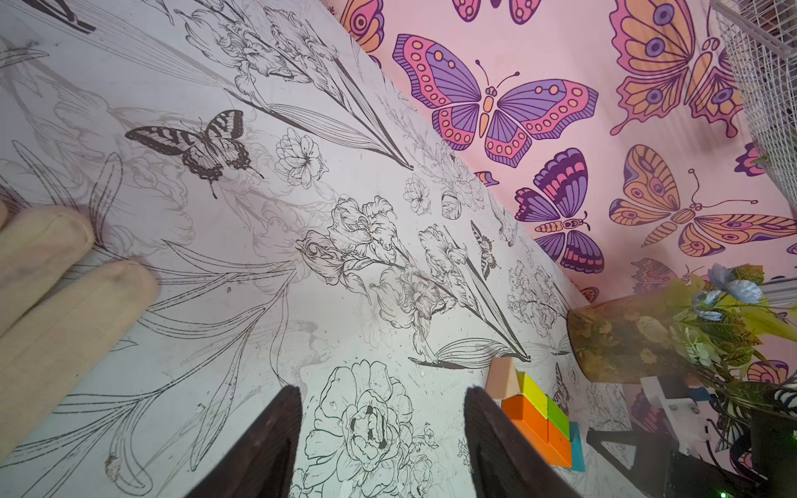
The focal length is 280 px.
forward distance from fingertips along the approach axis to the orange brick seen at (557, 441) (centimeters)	15.3
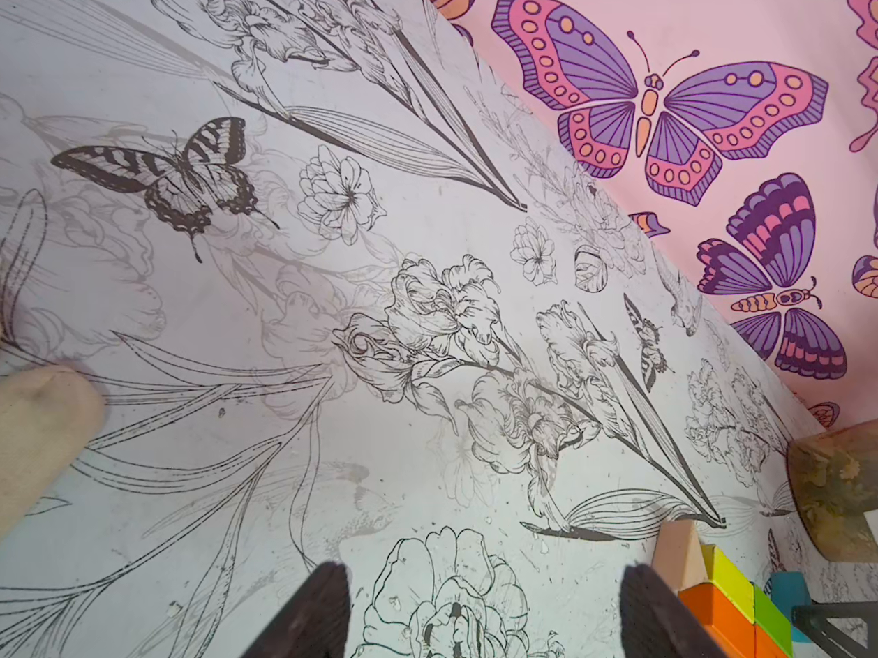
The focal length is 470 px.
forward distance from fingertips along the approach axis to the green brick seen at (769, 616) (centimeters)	18.1
